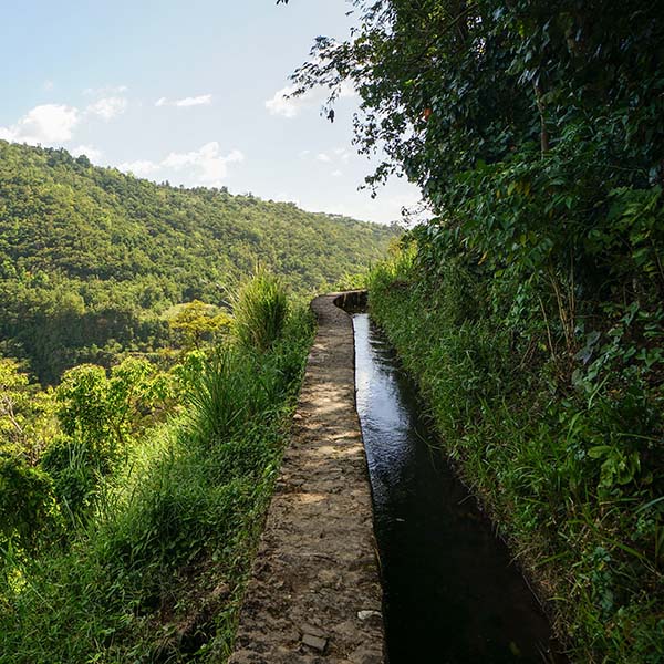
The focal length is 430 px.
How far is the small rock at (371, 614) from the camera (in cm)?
163.9
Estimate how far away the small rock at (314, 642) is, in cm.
153.1
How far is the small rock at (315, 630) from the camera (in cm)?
158.5
